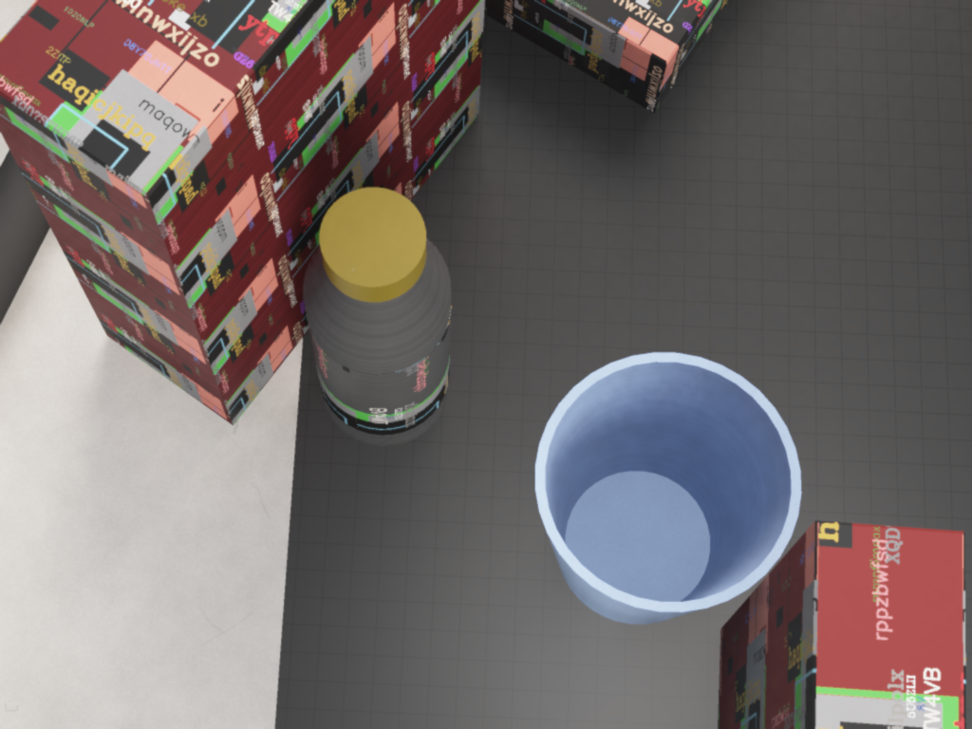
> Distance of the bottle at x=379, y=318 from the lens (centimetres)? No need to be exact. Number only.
55
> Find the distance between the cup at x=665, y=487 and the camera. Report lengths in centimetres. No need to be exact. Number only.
66
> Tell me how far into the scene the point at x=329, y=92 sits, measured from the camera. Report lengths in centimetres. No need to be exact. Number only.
54
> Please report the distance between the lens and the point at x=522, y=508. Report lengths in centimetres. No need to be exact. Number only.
66
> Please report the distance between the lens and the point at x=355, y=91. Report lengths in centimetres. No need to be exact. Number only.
56
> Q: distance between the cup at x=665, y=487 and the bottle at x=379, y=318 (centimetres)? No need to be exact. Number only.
15
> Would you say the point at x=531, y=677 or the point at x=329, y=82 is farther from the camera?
point at x=531, y=677
